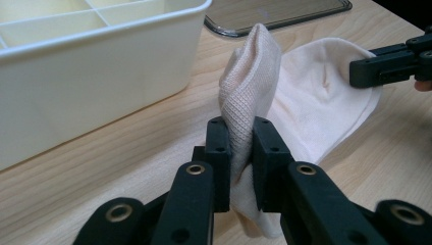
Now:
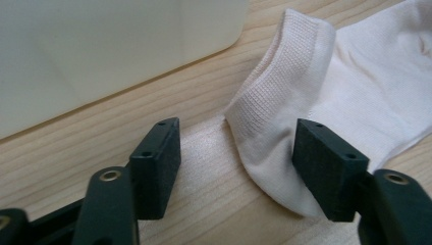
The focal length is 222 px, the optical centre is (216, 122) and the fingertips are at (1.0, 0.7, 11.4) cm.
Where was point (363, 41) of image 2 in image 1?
[280, 77]
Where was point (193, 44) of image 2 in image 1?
[151, 92]
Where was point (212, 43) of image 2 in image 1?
[167, 89]
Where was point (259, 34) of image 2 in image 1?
[204, 78]
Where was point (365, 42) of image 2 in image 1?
[281, 78]
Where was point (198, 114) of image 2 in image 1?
[157, 146]
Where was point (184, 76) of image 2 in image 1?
[145, 115]
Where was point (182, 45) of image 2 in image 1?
[143, 91]
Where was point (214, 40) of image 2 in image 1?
[168, 87]
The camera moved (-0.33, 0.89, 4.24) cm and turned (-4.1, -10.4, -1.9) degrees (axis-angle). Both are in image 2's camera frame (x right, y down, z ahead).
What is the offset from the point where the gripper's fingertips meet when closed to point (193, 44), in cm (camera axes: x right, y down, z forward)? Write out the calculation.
Same point in image 1: (151, 92)
Lens distortion: small
With the camera's turn undone = (151, 92) rotated by (4.1, 10.4, 1.9) degrees = (194, 76)
Disparity in y = 76 - 44 = 32 px
Pixels from centre = 76 - 122 = -46 px
Depth = (focal length × move down - pixels from centre × move ahead) / disparity = (222 × 0.89 - (-46) × 4.24) / 32 = (197.58 - (-195.04)) / 32 = 392.62 / 32 = 12.3 cm
Right of the camera = (x - centre x) × depth / focal length = (193 - 216) × 12.3 / 222 = -1.3 cm
Down from the camera = (y - centre y) × depth / focal length = (44 - 122) × 12.3 / 222 = -4.3 cm
Offset = (right, down, depth) - fingertips = (-1.3, -4.3, 12.3) - (1.0, 0.7, 11.4) = (-2.3, -5.0, 0.9) cm
If I closed now, would that point be between the fingertips? no
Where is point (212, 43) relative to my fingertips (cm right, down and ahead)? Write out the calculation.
Same point in image 1: (167, 89)
Lens distortion: small
With the camera's turn undone = (167, 89) rotated by (4.1, 10.4, 1.9) degrees = (209, 73)
Disparity in y = 73 - 43 = 30 px
Pixels from centre = 73 - 122 = -49 px
Depth = (focal length × move down - pixels from centre × move ahead) / disparity = (222 × 0.89 - (-49) × 4.24) / 30 = (197.58 - (-207.76)) / 30 = 405.34 / 30 = 13.5 cm
Right of the camera = (x - centre x) × depth / focal length = (212 - 216) × 13.5 / 222 = -0.2 cm
Down from the camera = (y - centre y) × depth / focal length = (43 - 122) × 13.5 / 222 = -4.8 cm
Offset = (right, down, depth) - fingertips = (-0.2, -4.8, 13.5) - (1.0, 0.7, 11.4) = (-1.2, -5.5, 2.1) cm
If I closed now, would that point be between the fingertips? no
